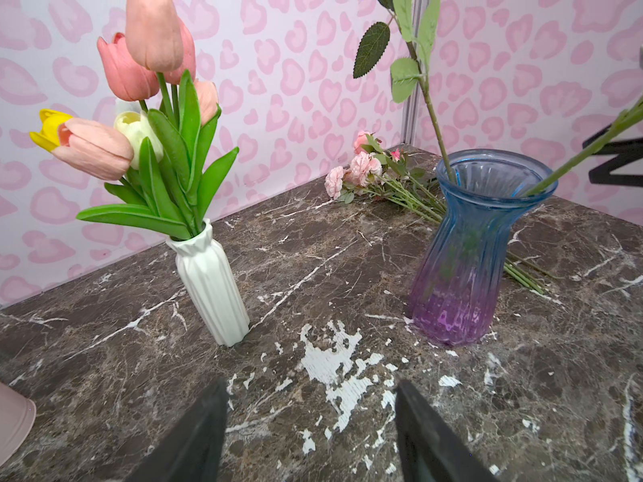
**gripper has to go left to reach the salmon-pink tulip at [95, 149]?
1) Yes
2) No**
1)

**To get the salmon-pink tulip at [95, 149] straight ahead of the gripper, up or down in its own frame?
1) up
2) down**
1)

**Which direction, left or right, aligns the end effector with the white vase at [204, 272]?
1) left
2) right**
1)

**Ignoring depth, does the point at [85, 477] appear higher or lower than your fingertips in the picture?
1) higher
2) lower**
2)

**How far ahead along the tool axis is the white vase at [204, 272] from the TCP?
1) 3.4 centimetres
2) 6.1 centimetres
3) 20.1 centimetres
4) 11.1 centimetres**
3)

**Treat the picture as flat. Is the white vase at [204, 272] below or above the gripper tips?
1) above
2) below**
1)

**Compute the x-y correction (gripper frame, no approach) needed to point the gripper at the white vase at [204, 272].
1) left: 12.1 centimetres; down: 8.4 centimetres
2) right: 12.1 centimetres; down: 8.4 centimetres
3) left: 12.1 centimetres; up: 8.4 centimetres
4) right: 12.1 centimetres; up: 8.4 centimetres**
1)

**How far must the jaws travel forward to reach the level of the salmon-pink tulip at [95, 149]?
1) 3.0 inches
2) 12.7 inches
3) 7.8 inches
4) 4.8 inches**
4)

